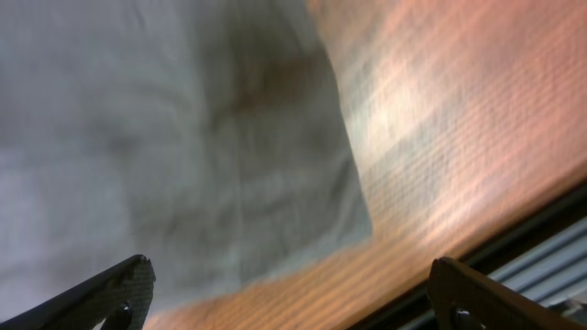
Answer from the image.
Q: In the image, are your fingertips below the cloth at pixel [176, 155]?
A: yes
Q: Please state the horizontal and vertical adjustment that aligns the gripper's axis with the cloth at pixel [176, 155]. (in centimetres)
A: left 5.1, then up 1.9
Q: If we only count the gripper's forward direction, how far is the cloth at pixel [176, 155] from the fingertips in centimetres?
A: 5.1
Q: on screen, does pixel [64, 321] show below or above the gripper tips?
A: below
